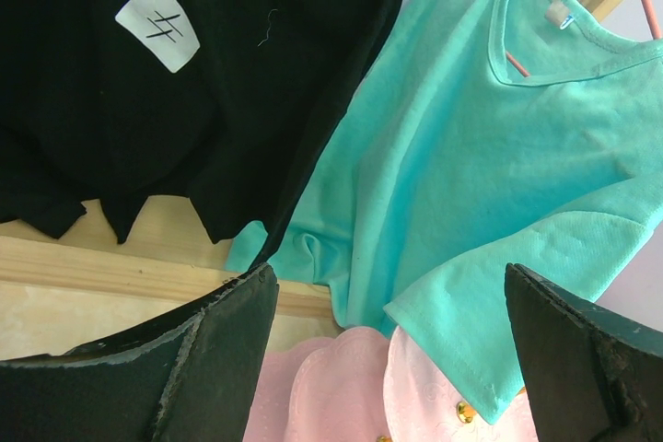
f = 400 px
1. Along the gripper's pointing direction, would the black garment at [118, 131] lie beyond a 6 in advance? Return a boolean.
true
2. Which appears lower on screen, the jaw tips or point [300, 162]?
the jaw tips
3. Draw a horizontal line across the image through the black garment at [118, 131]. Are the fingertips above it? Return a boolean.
false
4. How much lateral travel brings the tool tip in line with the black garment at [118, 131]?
left by 8.8 in
